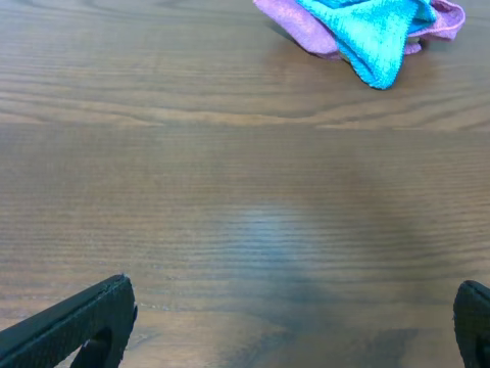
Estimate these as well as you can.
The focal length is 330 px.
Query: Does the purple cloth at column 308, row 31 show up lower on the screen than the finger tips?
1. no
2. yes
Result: 1
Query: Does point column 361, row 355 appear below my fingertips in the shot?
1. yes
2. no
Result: 1
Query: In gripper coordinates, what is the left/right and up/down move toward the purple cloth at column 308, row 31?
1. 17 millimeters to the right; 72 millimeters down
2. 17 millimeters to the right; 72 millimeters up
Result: 2
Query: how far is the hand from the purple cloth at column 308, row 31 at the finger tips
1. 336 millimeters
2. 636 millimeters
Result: 1
